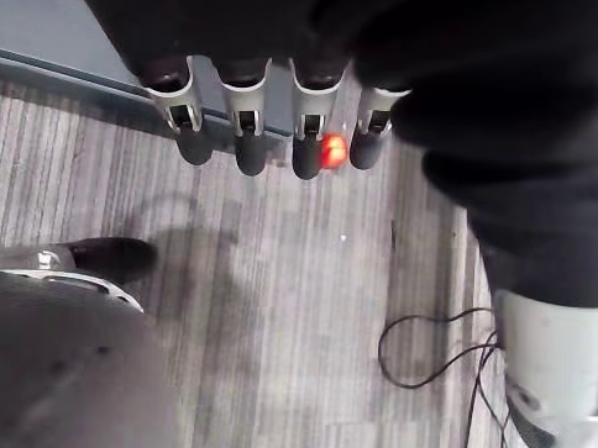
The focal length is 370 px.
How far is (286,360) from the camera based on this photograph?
633 millimetres

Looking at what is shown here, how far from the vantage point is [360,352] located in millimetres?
690

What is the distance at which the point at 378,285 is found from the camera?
726 millimetres

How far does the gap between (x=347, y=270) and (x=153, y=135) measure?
404mm

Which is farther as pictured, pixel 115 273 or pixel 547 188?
pixel 115 273

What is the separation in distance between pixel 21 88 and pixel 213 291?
1.266 ft

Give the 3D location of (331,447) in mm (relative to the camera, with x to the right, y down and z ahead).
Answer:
(59, 401, 643)

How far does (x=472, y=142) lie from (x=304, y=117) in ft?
0.29

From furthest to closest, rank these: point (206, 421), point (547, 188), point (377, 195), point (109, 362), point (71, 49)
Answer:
point (377, 195) → point (206, 421) → point (71, 49) → point (109, 362) → point (547, 188)

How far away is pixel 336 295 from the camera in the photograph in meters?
0.69

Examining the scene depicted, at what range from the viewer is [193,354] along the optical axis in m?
0.57

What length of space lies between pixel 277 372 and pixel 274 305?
11.4 cm

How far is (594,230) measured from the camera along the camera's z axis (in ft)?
0.23

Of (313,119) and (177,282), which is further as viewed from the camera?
(177,282)

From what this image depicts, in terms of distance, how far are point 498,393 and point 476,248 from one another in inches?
12.68

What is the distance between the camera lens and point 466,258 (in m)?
0.82

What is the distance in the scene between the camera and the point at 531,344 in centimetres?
9.4

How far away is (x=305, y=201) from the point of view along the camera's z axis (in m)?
0.69

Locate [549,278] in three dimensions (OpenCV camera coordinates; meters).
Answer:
(0.053, 0.012, 0.080)

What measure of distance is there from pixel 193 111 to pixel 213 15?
0.222 feet

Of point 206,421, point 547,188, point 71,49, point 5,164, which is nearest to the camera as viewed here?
point 547,188

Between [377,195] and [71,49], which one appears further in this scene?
[377,195]

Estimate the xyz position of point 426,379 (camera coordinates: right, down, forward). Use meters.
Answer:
(0.259, 0.315, 0.740)
